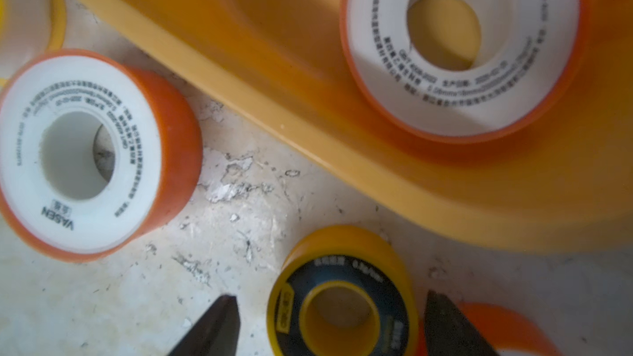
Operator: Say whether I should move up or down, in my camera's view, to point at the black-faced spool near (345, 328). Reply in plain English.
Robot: I'd say down.
